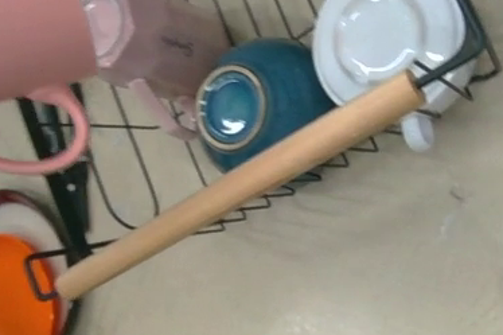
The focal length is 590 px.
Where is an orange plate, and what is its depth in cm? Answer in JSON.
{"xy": [14, 319], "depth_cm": 65.6}
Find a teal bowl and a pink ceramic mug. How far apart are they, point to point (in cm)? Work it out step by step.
Teal bowl: pixel (264, 97), depth ≈ 40.8 cm
Pink ceramic mug: pixel (2, 50), depth ≈ 22.5 cm
Difference in the image plane ≈ 8.8 cm
Depth difference = 40.8 − 22.5 = 18.3 cm
Distance = √(difference in the image plane² + depth difference²) = √(8.8² + 18.3²) = 20.3 cm
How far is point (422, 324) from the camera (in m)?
0.460
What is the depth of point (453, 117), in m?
0.439
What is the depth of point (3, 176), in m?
0.679
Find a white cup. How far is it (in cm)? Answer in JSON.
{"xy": [390, 16], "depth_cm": 37.5}
